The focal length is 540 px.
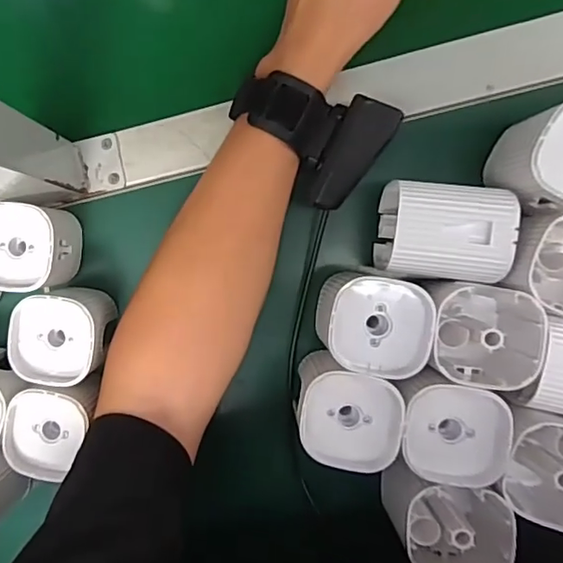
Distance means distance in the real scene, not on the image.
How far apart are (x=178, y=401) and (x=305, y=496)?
4.85 inches

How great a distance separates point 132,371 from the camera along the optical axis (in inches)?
11.97

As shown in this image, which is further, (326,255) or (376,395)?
(326,255)

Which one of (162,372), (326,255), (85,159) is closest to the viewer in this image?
(162,372)

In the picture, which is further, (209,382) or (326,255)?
(326,255)

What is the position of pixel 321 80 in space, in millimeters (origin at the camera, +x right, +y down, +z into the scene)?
(20, -119, 325)

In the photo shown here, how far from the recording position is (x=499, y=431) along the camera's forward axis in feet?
1.094

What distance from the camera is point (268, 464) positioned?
377 millimetres

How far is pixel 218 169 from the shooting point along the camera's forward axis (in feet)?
1.062

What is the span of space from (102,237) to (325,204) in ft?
0.506

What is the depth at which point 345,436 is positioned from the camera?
1.072 feet

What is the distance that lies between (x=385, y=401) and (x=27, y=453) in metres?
0.220

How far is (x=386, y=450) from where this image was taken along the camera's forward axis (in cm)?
32.6

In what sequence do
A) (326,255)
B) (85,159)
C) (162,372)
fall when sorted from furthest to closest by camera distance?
(326,255) > (85,159) > (162,372)

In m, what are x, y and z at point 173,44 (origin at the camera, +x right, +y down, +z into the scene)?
(-0.087, -0.187, 0.406)

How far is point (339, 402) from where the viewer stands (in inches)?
13.07

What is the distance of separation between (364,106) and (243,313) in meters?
0.141

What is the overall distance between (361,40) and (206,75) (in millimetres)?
139

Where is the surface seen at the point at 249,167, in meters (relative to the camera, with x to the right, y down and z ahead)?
(-0.022, -0.069, 0.324)

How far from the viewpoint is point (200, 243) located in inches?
12.59

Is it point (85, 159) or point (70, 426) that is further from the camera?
point (85, 159)

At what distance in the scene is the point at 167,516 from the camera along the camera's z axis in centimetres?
27.3

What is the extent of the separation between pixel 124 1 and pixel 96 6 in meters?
0.024
